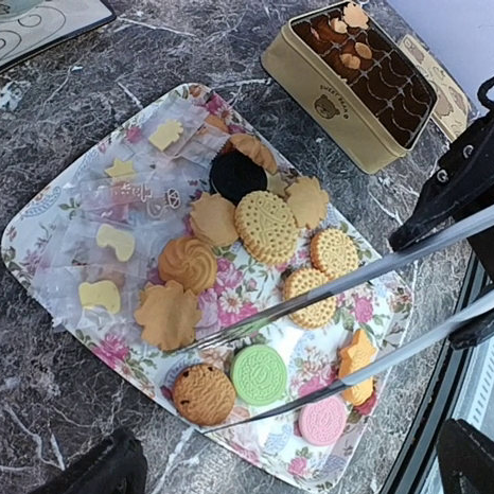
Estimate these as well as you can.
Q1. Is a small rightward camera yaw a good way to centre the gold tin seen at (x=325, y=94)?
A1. Yes.

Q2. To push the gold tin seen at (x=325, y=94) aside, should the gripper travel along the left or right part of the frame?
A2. Right.

